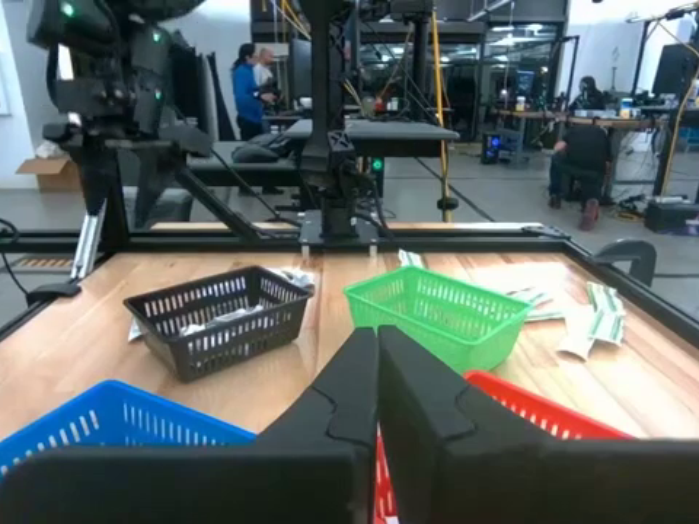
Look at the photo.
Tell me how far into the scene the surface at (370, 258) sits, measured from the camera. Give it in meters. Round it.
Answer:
Depth: 0.7 meters.
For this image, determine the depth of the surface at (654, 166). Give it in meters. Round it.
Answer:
Estimated at 3.8 meters.
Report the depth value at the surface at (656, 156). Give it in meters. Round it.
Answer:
About 3.7 meters.
